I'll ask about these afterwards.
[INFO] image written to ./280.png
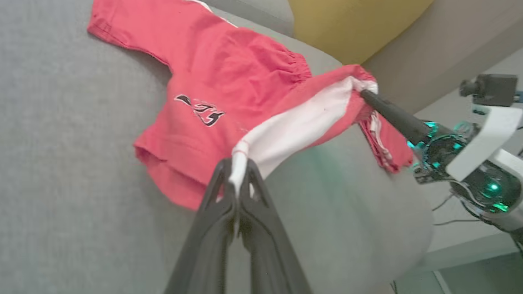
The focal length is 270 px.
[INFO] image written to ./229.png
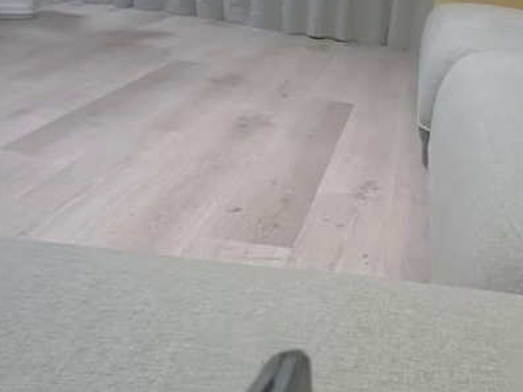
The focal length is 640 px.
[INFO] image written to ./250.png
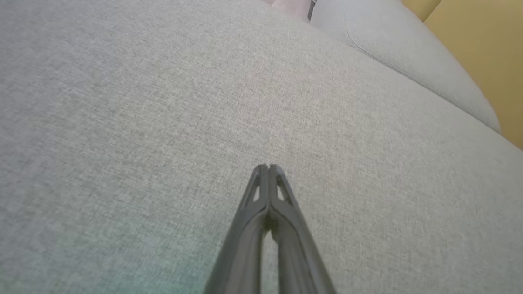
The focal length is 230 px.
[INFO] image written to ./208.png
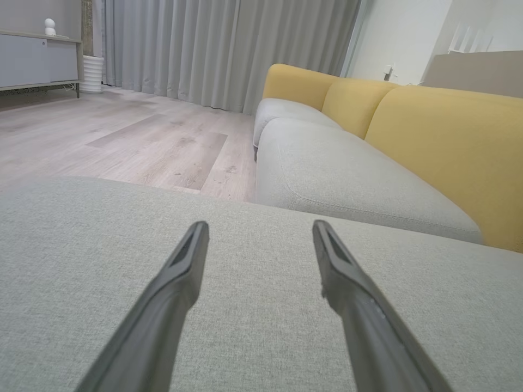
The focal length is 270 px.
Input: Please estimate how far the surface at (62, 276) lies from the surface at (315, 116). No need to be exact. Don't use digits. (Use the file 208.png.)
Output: One thousand eight hundred eighty millimetres.
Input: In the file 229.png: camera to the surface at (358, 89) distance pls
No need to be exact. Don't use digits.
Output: Two thousand five hundred fifty millimetres.
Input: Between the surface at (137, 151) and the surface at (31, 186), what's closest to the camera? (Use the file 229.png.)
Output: The surface at (31, 186).
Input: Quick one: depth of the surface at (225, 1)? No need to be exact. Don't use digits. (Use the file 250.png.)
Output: Two hundred seventy-three millimetres.
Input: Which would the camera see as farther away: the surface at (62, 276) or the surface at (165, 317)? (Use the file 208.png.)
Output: The surface at (62, 276).
